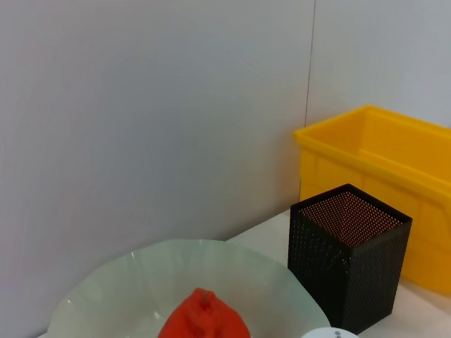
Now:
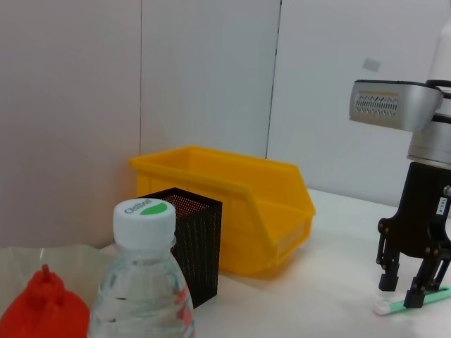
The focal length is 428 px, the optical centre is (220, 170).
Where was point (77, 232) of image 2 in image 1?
[236, 208]
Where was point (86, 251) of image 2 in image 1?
[245, 251]
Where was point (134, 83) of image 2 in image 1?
[306, 38]
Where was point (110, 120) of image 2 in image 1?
[274, 86]
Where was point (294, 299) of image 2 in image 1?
out of view
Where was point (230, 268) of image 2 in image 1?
[409, 276]
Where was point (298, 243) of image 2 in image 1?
out of view
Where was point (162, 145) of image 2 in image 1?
[332, 106]
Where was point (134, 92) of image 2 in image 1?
[304, 49]
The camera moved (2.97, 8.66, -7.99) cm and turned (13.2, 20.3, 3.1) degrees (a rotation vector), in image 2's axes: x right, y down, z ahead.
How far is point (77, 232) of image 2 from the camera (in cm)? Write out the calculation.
Same point in image 1: (236, 208)
Lens distortion: small
Without the rotation = (236, 208) rotated by (-13.2, -20.3, -3.1) degrees = (81, 321)
Parallax in y = 321 - 232 = 89 px
Pixels from centre = 321 - 170 = 151 px
Depth = (focal length * move down - pixels from centre * move ahead) / parallax = (428 * 8.66 - 151 * (-7.99)) / 89 = (3706.48 - (-1206.49)) / 89 = 4912.97 / 89 = 55.2 cm
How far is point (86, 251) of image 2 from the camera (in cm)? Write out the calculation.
Same point in image 1: (245, 251)
Lens distortion: small
Without the rotation = (245, 251) rotated by (-13.2, -20.3, -3.1) degrees = (93, 370)
Parallax in y = 370 - 251 = 119 px
Pixels from centre = 370 - 170 = 200 px
Depth = (focal length * move down - pixels from centre * move ahead) / parallax = (428 * 8.66 - 200 * (-7.99)) / 119 = (3706.48 - (-1598)) / 119 = 5304.48 / 119 = 44.6 cm
